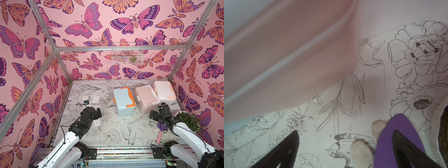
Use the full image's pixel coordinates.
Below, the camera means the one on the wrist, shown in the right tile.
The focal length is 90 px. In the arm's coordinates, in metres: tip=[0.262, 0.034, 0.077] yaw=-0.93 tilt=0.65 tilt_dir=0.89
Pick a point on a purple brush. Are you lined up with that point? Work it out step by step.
Purple brush: at (387, 139)
Spot straight below the gripper: (352, 121)
Gap right in the image ~ 0.053 m
Gap up in the image ~ -0.021 m
Image right, in the arm's axes = (cos(yaw), sin(yaw)) = (cos(-0.93), sin(-0.93)) = (0.598, -0.802)
Image up, in the arm's axes = (-sin(yaw), cos(yaw)) = (0.802, 0.598)
Move = gap right * image right + gap up * image up = 0.053 * (0.598, -0.802) + (-0.021) * (0.802, 0.598) = (0.015, -0.055) m
Goal = tip + move = (0.262, 0.034) + (0.015, -0.055) = (0.277, -0.021) m
Distance to move = sqrt(0.015**2 + (-0.055)**2) = 0.057 m
Lined up (within 0.02 m)? 0.057 >= 0.02, so no
